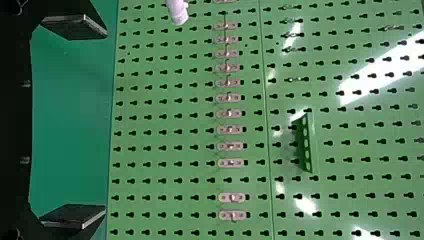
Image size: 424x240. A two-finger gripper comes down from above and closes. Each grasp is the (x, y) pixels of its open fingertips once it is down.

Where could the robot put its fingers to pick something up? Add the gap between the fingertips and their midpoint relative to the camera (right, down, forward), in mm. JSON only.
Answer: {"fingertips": [[296, 147], [321, 140]], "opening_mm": 68, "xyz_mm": [263, 60, 591]}

